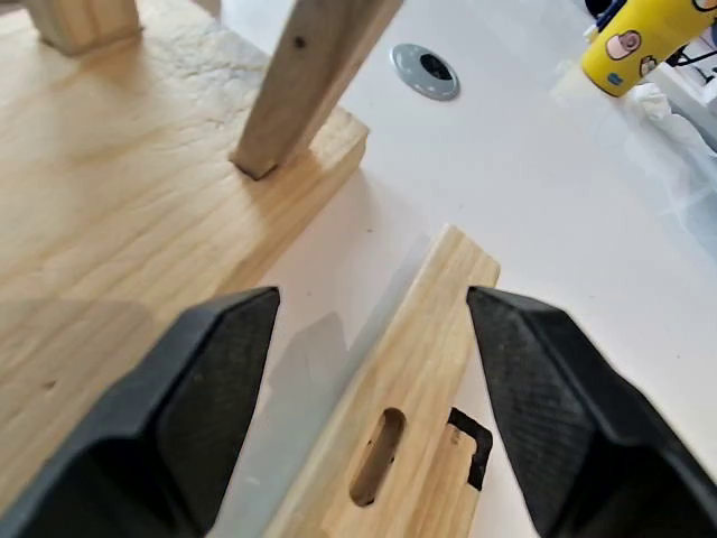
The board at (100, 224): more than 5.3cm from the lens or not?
yep
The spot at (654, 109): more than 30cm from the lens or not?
yep
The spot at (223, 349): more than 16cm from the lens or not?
nope
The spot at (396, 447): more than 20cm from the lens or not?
nope
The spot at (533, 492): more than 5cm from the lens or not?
yep
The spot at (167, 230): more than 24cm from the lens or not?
nope
